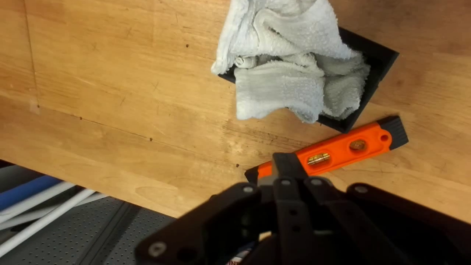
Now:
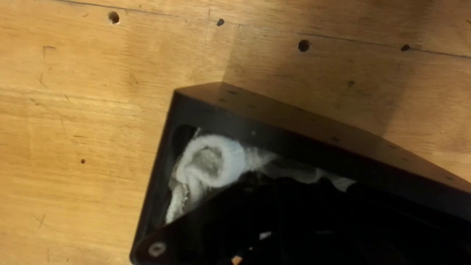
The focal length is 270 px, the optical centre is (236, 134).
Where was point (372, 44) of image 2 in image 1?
out of view
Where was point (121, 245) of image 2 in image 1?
[205, 107]
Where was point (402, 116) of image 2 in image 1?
[415, 23]
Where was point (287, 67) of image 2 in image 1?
out of view
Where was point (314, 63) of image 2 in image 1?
out of view
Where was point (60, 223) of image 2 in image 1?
[167, 89]
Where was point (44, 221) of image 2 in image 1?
[157, 87]
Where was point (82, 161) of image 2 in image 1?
[187, 45]
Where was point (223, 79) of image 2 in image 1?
out of view
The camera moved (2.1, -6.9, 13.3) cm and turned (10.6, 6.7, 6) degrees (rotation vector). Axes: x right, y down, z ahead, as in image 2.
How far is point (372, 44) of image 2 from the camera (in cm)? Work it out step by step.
Match in image 1: out of view, so can't triangulate
Estimated depth ≈ 21.1 cm
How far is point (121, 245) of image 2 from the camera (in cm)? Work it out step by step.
Match in image 1: (205, 107)
Lens distortion: small
Without the rotation = (205, 107) rotated by (-10.6, -6.7, -6) degrees = (172, 162)
Parallax in y = 162 - 245 = -83 px
Pixels from centre = 162 - 134 = 28 px
Depth = (focal length · move down - pixels from centre · move ahead) / parallax = (270 · (-6.9) - 28 · 13.3) / (-83) = (-1863 - 372.4) / (-83) = -2235.4 / (-83) = 26.9 cm
